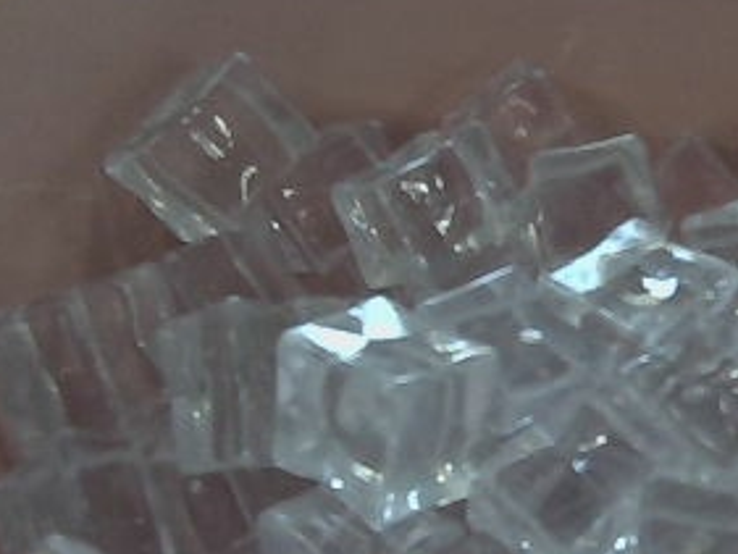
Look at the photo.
Give me the depth of the point at <35, 169>. I need it in m. Number only.
0.228
So how far away from us is the point at <673, 156> in this picture? I need it in m. Number only.
0.244
How far does the point at <266, 108> lie from the point of view of this shot? I need it in m. Number only.
0.246
dist the point at <363, 185> to the point at <14, 11>? I need it in m. Number only.
0.067
